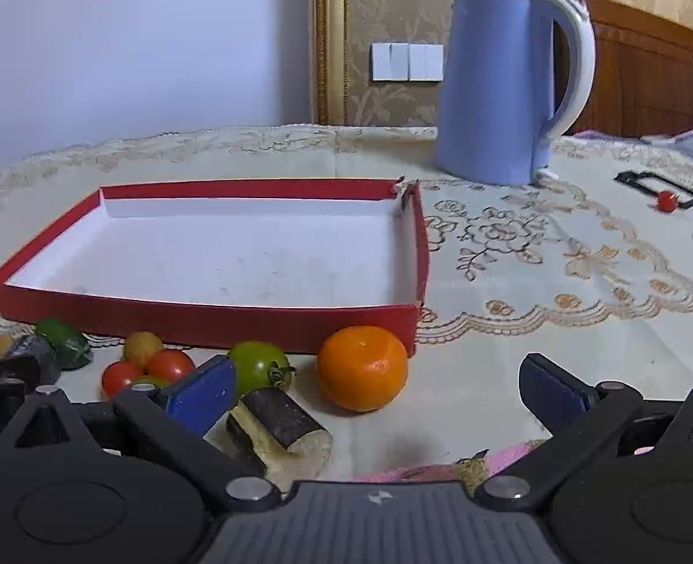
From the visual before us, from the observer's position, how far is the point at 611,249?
33.9cm

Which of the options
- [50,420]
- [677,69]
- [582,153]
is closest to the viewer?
[50,420]

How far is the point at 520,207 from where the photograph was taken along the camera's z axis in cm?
41.8

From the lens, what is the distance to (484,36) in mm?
409

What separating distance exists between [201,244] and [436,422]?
0.247 meters

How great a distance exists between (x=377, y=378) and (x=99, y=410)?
0.134m

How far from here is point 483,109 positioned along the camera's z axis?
1.463ft

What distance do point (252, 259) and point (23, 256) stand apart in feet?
0.656

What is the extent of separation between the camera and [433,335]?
0.847 ft

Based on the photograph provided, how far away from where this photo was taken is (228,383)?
12.4cm

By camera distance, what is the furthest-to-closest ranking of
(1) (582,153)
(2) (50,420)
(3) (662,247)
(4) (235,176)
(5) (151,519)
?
1. (1) (582,153)
2. (4) (235,176)
3. (3) (662,247)
4. (2) (50,420)
5. (5) (151,519)

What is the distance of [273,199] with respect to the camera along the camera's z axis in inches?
15.49

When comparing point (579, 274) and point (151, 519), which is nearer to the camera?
point (151, 519)

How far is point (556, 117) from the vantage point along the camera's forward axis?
41.7 cm

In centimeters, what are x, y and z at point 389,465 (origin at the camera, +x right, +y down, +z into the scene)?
(1.8, 8.1, 18.1)

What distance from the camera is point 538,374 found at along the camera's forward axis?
11.2cm

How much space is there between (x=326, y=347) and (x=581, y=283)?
205mm

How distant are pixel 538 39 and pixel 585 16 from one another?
0.206ft

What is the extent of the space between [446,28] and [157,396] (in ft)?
3.407

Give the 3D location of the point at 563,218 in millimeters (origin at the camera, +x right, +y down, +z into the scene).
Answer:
(212, -61, 392)

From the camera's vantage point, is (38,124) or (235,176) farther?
(38,124)

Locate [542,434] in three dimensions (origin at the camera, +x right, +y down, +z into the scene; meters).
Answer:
(0.093, 0.075, 0.188)

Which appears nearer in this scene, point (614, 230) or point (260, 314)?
point (260, 314)
